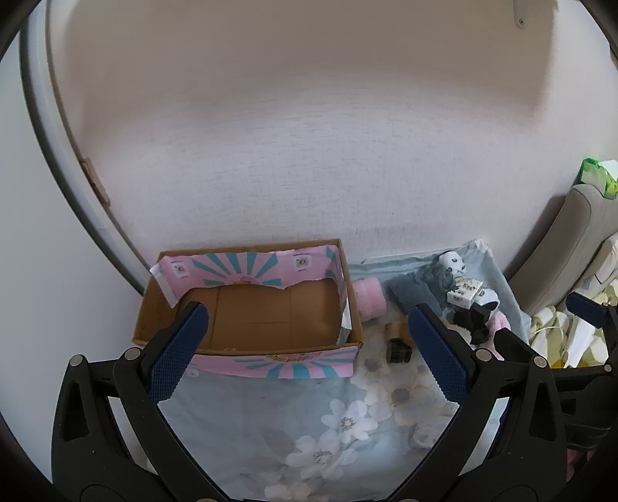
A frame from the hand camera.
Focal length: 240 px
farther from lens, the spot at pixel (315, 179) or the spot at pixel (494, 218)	the spot at pixel (494, 218)
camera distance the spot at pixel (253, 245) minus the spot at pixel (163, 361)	0.304 meters
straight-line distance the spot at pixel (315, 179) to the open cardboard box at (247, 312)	0.256 meters
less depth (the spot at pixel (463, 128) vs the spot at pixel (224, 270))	the spot at pixel (463, 128)
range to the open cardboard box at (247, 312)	0.405 meters
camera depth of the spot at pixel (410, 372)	0.316 meters
